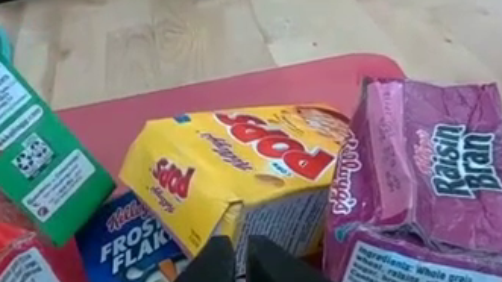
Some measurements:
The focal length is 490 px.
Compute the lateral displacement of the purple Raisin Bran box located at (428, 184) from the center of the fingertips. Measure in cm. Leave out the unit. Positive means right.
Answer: +5
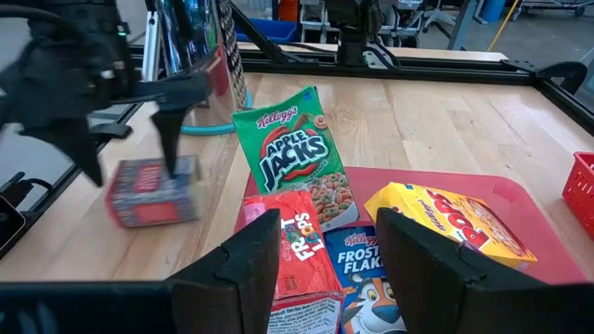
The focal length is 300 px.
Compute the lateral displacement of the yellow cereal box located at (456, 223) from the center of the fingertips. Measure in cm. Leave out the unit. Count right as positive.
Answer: +11
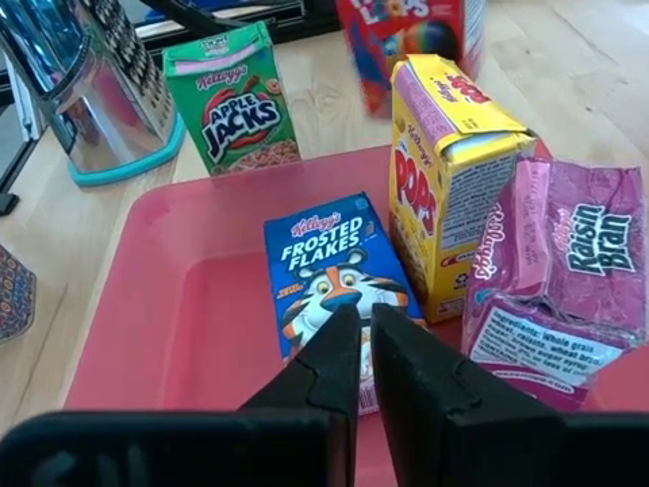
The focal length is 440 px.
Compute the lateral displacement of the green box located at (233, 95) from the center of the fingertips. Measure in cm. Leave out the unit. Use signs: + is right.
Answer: -7
